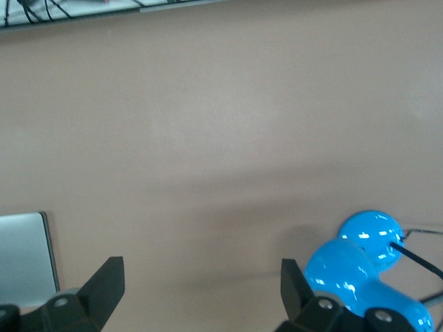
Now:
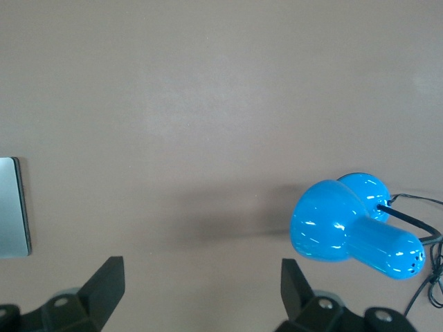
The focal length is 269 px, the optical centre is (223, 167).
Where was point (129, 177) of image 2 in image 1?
[147, 225]
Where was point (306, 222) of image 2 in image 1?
[317, 280]
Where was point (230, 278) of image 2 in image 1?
[248, 317]
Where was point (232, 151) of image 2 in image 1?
[244, 196]
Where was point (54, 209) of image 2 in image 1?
[79, 258]
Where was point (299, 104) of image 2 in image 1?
[306, 148]
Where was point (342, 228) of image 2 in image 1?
[353, 290]
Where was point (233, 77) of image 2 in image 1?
[241, 126]
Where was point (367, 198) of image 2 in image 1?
[379, 233]
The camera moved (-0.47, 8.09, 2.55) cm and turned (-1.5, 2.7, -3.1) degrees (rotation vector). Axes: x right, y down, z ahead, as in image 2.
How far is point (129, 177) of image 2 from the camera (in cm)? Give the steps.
In image 1: (147, 225)
Lens distortion: small
With the camera's turn undone = (147, 225) rotated by (1.5, -2.7, 3.1) degrees = (131, 214)
Disparity in y = 214 - 177 = 37 px
Pixels from centre = 214 - 167 = 47 px
Depth = (focal length · move down - pixels from centre · move ahead) / disparity = (269 · 8.09 - 47 · 2.55) / 37 = (2176.21 - 119.85) / 37 = 2056.36 / 37 = 55.6 cm
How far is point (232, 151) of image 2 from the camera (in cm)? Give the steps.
In image 1: (244, 196)
Lens distortion: small
With the camera's turn undone = (244, 196) rotated by (1.5, -2.7, 3.1) degrees = (230, 190)
Disparity in y = 190 - 151 = 39 px
Pixels from centre = 190 - 167 = 23 px
Depth = (focal length · move down - pixels from centre · move ahead) / disparity = (269 · 8.09 - 23 · 2.55) / 39 = (2176.21 - 58.65) / 39 = 2117.56 / 39 = 54.3 cm
